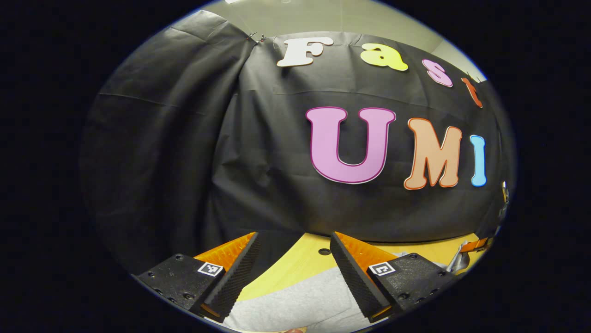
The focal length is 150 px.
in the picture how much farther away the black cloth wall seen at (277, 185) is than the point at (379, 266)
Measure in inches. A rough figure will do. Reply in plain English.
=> That's about 23 in.
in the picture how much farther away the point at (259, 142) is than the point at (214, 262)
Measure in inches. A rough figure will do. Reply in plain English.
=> That's about 22 in.
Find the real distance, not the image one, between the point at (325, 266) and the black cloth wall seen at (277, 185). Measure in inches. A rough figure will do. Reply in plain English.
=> I'd say 17 in.
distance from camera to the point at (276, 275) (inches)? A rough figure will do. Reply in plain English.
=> It's roughly 15 in from the lens.
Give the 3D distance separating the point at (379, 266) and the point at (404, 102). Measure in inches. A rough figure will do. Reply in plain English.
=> It's about 27 in.
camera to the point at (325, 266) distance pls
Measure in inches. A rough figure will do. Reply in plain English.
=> The depth is 17 in.
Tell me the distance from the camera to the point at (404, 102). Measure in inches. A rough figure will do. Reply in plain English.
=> That's 17 in.
